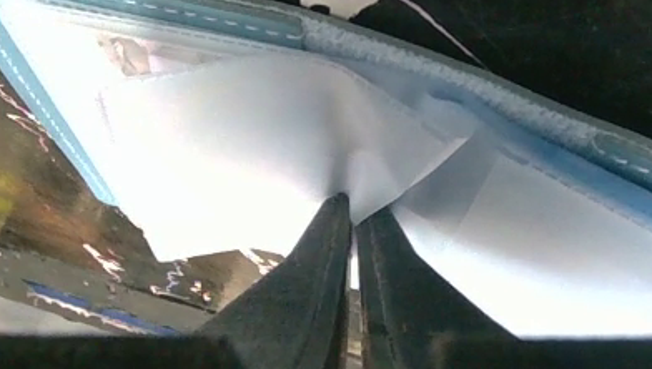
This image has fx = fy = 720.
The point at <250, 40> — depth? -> 10.3 cm.
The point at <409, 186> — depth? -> 12.3 cm.
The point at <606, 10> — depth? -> 8.1 cm.
